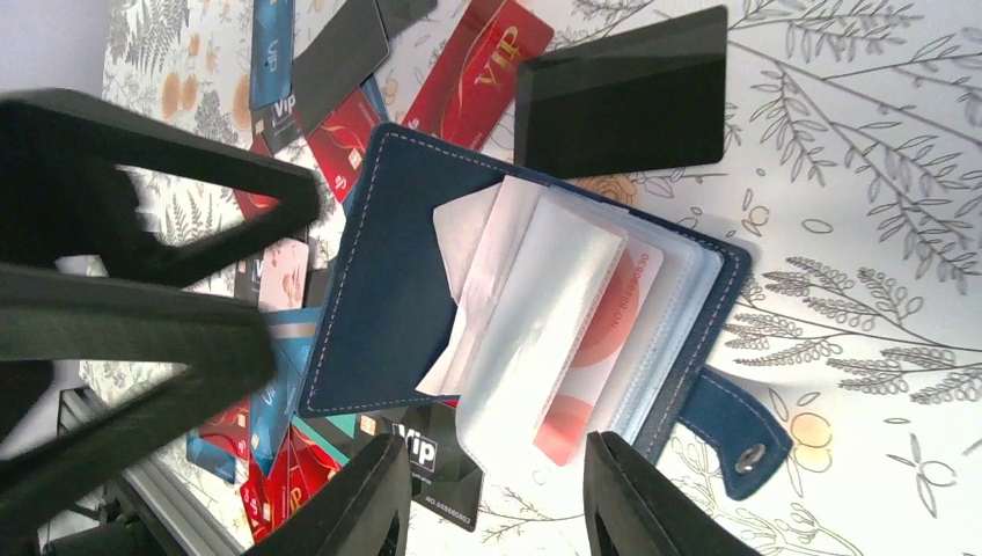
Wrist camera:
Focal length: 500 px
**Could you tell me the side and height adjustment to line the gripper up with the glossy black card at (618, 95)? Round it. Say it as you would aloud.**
Right two inches, up two inches

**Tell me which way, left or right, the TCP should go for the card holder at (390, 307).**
Left

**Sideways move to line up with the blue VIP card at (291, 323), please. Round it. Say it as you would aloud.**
Left five inches

